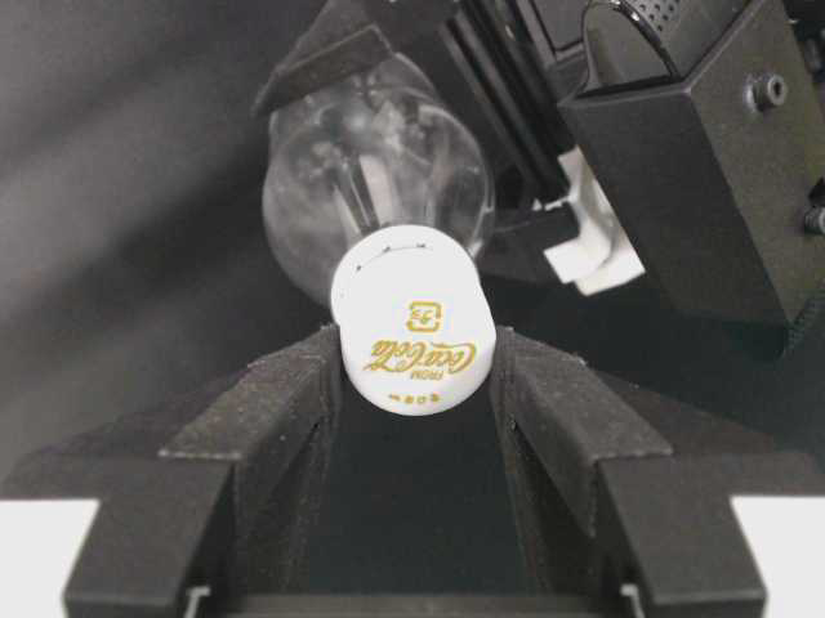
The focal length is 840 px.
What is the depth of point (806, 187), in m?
0.171
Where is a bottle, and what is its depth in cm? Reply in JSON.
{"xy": [379, 187], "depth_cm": 21.7}
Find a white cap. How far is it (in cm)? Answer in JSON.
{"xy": [410, 309], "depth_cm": 15.6}
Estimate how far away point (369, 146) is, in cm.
22.1
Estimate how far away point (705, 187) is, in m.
0.163
